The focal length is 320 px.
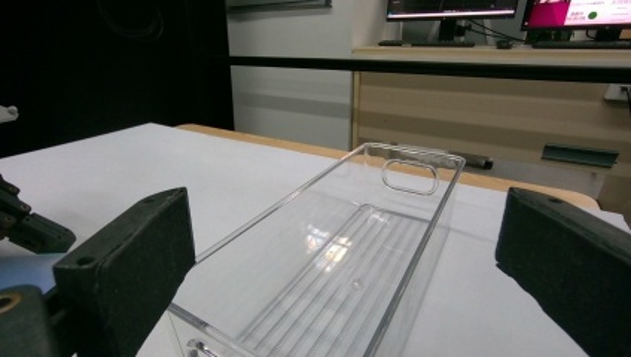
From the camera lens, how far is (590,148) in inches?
45.30

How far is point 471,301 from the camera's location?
0.749 ft

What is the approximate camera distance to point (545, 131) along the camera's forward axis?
1206 mm

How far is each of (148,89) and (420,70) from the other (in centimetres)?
115.1

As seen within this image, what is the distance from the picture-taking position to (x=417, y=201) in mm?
329

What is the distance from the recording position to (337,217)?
0.307 metres

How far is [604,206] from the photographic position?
151.4cm

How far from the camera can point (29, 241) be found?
265 mm

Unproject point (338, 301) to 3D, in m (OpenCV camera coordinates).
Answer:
(0.017, 0.087, 0.229)

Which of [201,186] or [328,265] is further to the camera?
[201,186]

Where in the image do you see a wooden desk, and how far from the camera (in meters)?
(476,95), 1.277 meters

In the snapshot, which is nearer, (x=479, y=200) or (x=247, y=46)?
(x=479, y=200)

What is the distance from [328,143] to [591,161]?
3.527 feet

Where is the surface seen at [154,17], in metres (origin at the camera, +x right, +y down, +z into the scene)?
(-0.694, -0.696, 1.386)

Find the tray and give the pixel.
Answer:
(350, 252)

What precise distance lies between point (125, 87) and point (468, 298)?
1515 mm

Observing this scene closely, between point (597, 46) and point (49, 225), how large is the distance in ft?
5.328

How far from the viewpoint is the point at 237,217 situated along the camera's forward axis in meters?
0.340

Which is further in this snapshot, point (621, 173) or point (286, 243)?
point (621, 173)
